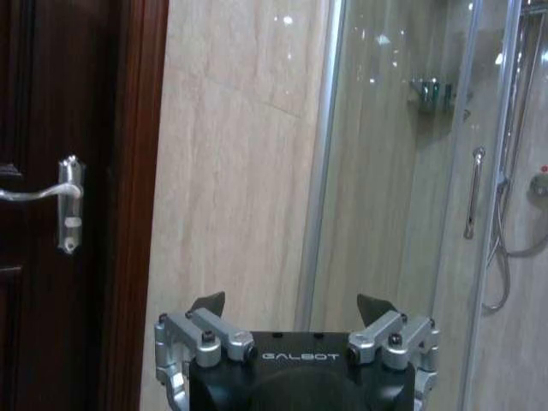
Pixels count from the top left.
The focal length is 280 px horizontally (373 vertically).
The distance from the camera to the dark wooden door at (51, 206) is 0.583 metres.
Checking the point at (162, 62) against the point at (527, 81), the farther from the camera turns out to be the point at (527, 81).
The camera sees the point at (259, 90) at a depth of 0.787 metres.
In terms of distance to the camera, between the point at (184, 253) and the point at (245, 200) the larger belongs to the point at (245, 200).
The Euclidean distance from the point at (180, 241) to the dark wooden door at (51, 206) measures 0.262 metres.
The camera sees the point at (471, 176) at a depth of 0.662 metres.
